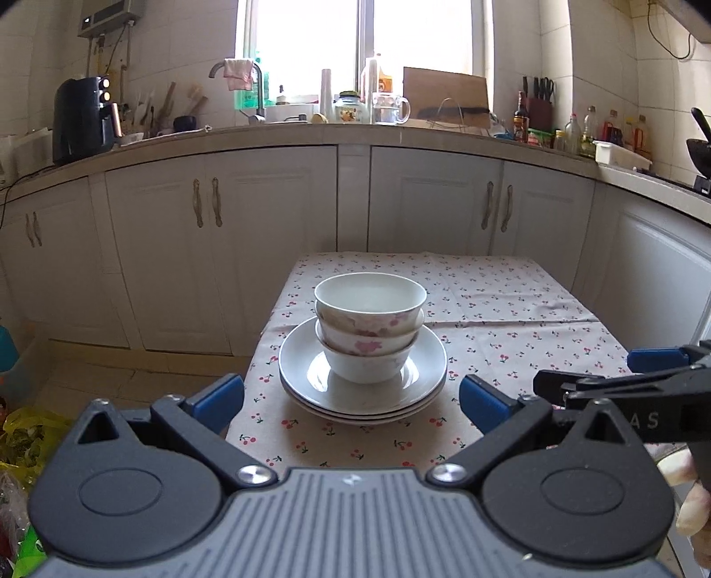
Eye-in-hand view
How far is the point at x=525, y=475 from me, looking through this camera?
~5 centimeters
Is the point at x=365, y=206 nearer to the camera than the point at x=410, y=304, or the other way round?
The point at x=410, y=304
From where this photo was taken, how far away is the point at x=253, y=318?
~103 centimeters
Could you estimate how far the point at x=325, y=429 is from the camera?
~31 centimeters
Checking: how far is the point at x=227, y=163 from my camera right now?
~79 centimeters
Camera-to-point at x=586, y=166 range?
~75 centimeters
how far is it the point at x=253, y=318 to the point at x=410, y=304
~79 centimeters
